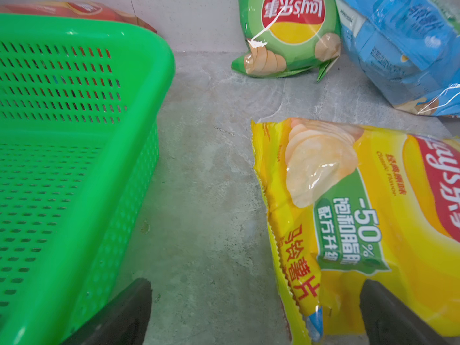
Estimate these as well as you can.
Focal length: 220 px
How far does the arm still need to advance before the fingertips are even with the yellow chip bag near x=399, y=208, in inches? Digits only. 1.5
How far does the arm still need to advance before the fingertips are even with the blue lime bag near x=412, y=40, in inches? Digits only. 7.0
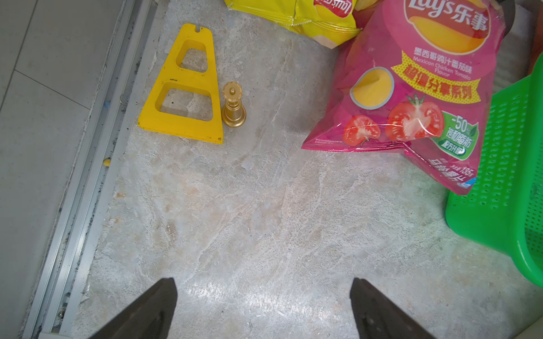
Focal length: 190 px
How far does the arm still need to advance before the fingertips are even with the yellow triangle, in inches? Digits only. 7.4
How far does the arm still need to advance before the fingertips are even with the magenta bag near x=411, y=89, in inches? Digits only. 5.4
